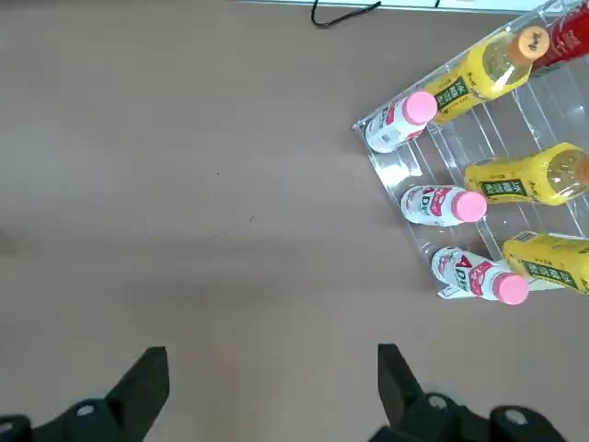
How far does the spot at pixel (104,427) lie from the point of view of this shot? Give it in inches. The spot at pixel (104,427) sits about 3.5 in away.
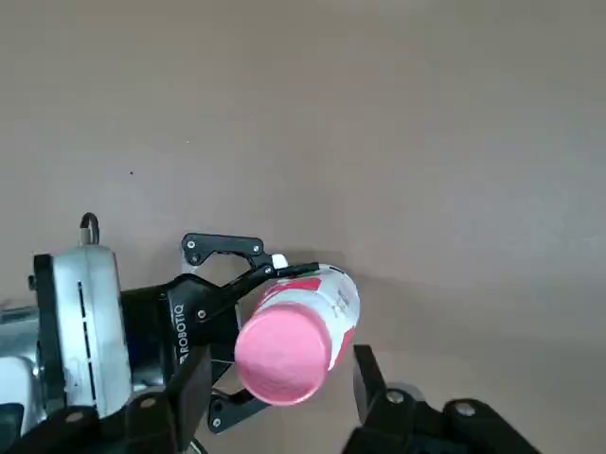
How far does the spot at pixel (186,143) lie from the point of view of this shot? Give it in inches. The spot at pixel (186,143) sits about 14.5 in away.
